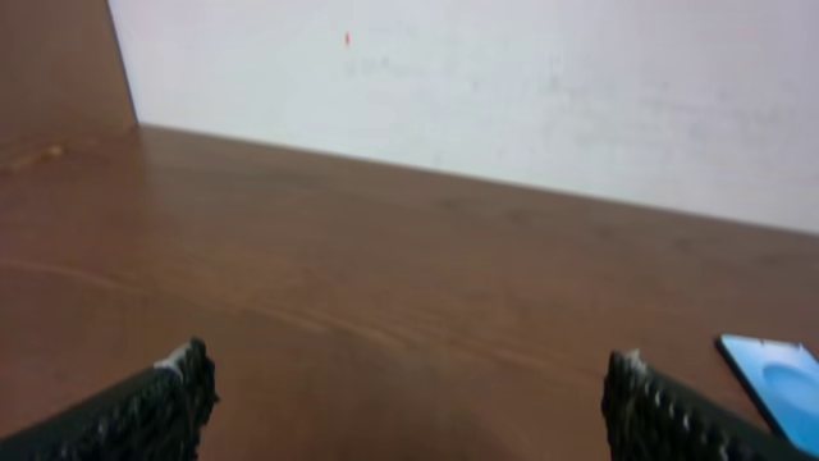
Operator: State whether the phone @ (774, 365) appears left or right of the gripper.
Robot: right
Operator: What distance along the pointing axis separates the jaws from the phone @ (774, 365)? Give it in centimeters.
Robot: 18.2
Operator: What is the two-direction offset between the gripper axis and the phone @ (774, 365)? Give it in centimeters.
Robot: 29.4 right; 17.3 down
